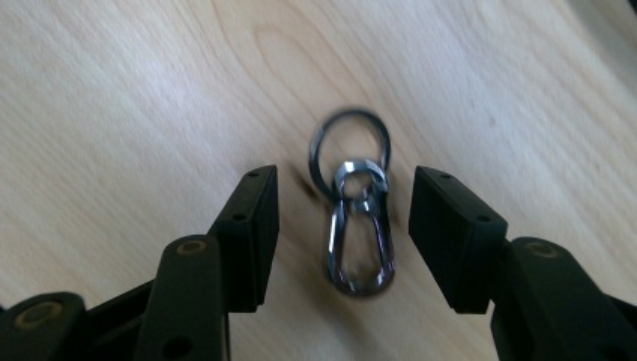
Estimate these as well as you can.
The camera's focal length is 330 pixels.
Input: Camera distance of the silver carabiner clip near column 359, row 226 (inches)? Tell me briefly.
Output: About 4.5 inches.
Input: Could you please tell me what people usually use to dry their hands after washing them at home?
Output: A hand towel.
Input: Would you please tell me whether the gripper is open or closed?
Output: It is open.
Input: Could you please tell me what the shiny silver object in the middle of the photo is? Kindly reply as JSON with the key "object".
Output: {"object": "carabiner clip with a key ring"}
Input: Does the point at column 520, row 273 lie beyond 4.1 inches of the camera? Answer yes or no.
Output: no
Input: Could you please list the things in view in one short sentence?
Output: There is a silver carabiner clip with a ring, two black gripper fingers and a light wood-grain surface.
